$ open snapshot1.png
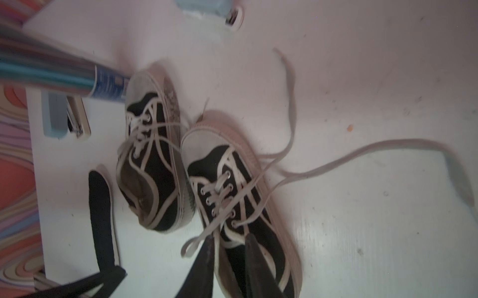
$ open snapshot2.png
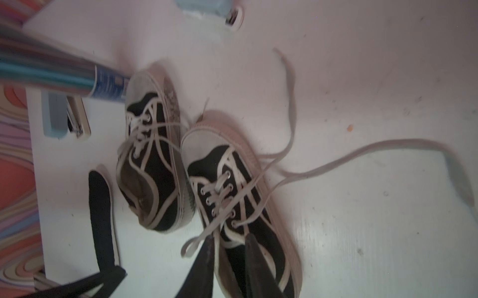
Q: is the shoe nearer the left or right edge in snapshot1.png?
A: Left
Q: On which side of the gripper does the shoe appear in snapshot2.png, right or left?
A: Left
